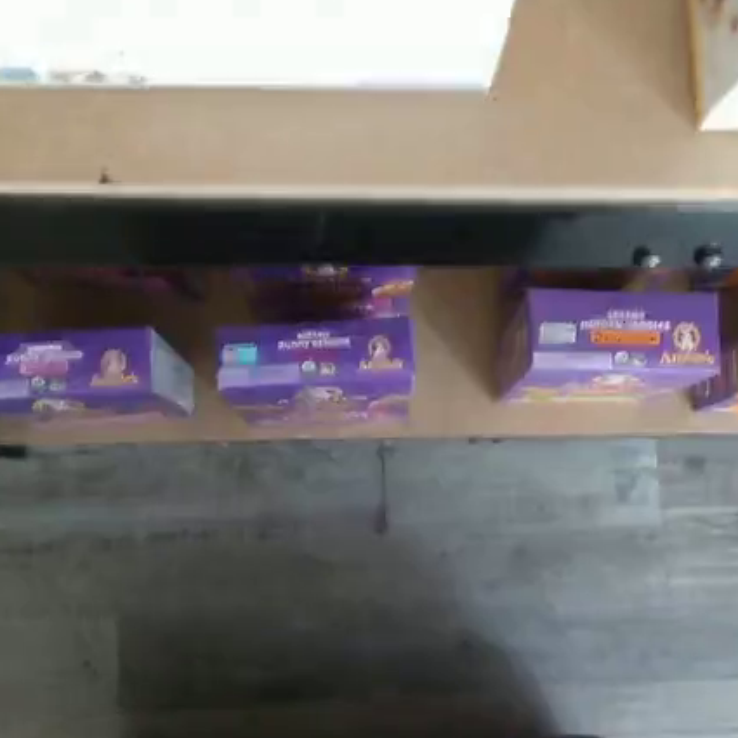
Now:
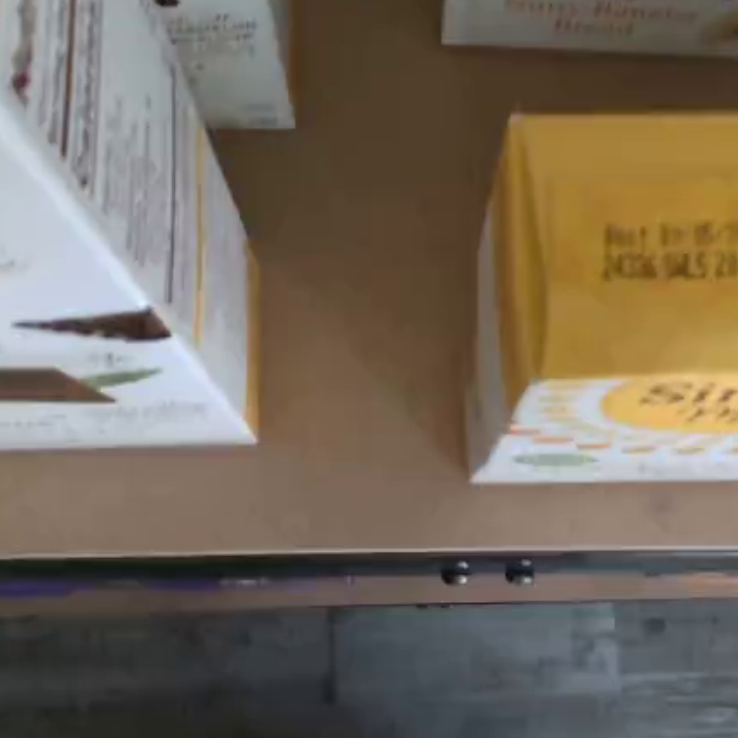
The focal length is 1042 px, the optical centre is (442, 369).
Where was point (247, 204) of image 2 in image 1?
out of view
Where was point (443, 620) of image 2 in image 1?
[491, 457]
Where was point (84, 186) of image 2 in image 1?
out of view
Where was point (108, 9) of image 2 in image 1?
out of view
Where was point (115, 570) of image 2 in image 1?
[336, 229]
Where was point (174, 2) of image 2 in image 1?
out of view
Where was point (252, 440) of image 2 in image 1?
[490, 80]
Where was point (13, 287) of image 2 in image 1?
out of view
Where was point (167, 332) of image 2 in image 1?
out of view
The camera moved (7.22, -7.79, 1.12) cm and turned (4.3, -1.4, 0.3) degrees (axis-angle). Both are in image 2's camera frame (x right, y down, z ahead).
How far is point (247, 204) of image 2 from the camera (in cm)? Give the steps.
In image 1: out of view, so can't triangulate
Estimated depth ≈ 30.6 cm
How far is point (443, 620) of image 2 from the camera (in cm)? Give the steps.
In image 1: (491, 457)
Lens distortion: small
Corrected for the turn = (491, 457) rotated by (-4.3, 1.4, -0.3) degrees = (518, 536)
Disparity in y = 536 − 620 = -84 px
Pixels from centre = 536 − 369 = 167 px
Depth = (focal length × move down − pixels from centre × move ahead) / disparity = (1042 × (-7.79) − 167 × 1.12) / (-84) = (-8117.18 − 187.04) / (-84) = -8304.22 / (-84) = 98.9 cm
